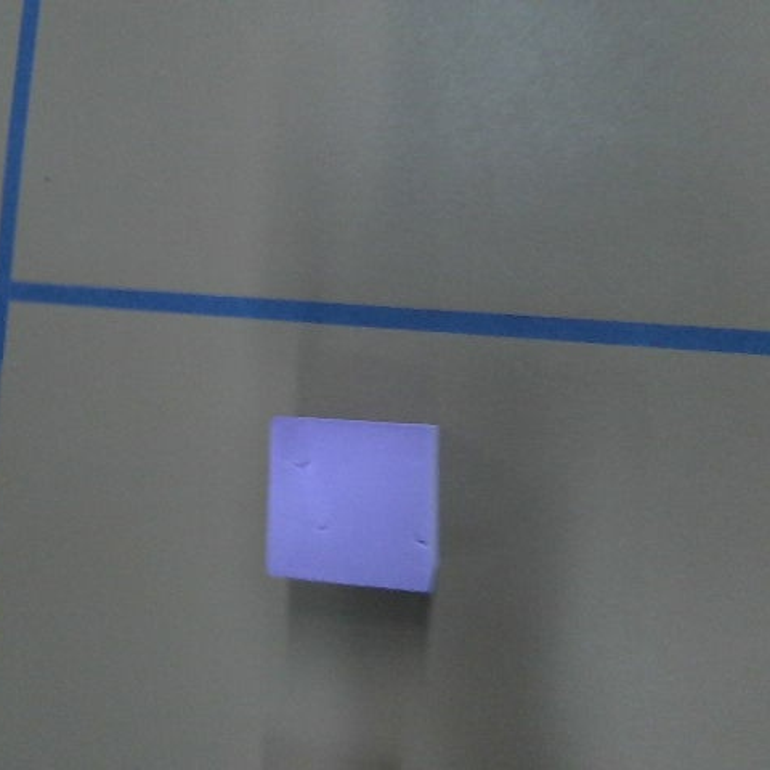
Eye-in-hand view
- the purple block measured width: 2.2 in
